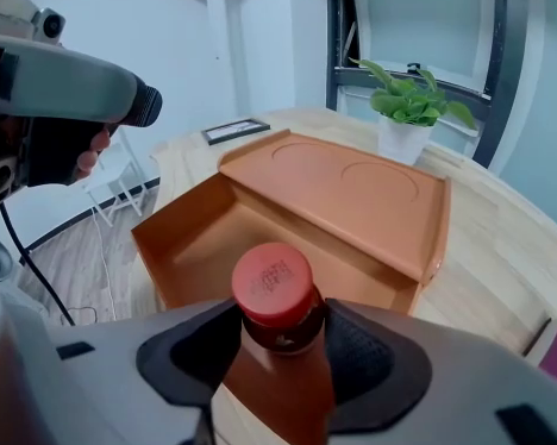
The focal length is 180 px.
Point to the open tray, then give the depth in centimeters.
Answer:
(196, 242), 21.7 centimeters

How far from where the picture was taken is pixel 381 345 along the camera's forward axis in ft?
0.170

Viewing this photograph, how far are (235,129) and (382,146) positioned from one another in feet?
1.477

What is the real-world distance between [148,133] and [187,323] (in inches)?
81.49

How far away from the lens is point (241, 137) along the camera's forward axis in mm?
501

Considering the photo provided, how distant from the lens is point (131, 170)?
1520mm

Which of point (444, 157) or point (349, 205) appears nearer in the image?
point (349, 205)

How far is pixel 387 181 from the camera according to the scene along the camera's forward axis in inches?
6.58

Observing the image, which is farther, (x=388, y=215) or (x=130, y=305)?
(x=130, y=305)

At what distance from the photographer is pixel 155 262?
0.187 m

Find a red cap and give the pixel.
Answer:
(277, 295)

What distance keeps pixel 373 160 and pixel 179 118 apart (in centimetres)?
195.6

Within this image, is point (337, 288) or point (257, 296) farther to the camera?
point (337, 288)

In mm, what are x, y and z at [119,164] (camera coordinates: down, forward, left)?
(-539, 1369, 1548)

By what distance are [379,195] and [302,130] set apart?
44.1 centimetres

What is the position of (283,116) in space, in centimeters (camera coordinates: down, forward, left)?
(-43.3, 66.1, -2.1)

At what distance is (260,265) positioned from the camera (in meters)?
0.069

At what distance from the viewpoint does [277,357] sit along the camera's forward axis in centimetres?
12.3

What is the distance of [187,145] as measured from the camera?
506 mm
